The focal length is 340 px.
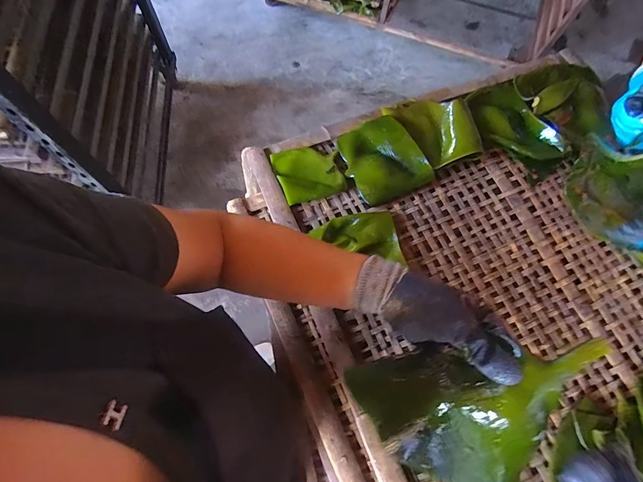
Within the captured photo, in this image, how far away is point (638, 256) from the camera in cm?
61.0

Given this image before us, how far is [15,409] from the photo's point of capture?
0.518ft

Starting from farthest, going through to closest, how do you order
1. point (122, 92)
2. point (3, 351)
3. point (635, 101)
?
point (122, 92), point (635, 101), point (3, 351)

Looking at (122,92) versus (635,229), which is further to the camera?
(122,92)

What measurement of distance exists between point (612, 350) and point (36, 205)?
74.1 cm

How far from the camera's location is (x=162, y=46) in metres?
1.934

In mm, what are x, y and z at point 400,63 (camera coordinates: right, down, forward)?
(509, -1137, 2189)

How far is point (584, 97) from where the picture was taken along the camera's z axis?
70.7 centimetres

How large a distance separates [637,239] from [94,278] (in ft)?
2.247

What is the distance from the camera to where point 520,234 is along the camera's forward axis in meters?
0.610

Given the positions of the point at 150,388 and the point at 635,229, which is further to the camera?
the point at 635,229

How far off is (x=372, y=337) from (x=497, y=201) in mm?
340

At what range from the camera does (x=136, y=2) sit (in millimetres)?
1643

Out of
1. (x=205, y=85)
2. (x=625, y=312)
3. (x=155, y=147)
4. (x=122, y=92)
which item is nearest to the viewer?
(x=625, y=312)

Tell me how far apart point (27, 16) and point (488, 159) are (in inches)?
50.69

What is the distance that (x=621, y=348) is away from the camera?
0.545 meters

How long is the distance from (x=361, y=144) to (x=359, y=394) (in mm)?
434

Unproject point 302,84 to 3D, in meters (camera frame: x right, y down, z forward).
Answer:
(-0.121, -0.974, 2.131)

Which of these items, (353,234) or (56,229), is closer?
(56,229)

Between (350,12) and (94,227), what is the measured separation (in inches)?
93.12

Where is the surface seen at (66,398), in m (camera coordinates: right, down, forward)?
(-0.130, 0.080, 0.175)

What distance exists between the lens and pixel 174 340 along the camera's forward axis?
9.66 inches

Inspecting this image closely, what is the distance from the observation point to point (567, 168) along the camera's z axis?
66.0 cm
